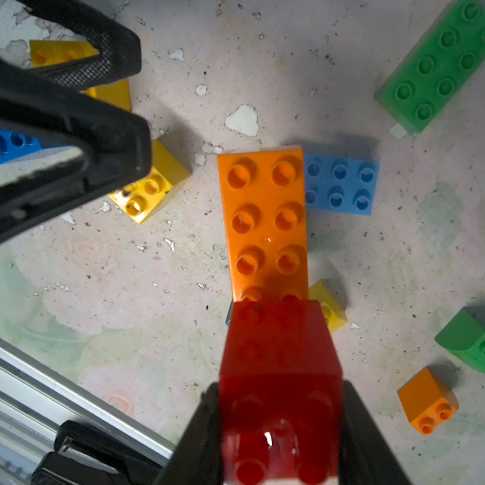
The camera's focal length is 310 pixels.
The side-to-side move that centers the gripper on the orange brick near (x=428, y=398) is 113 mm to the right.
Relative to the gripper, the green brick near (x=465, y=34) is on the right.
The along-axis distance from the fingertips to the green brick near (x=465, y=34) works out to 133 mm.
The orange brick near (x=428, y=398) lies ahead of the gripper tips, along the gripper axis, by 90 mm.
The distance separating the yellow brick near (x=338, y=313) from the fingertips is 129 mm.
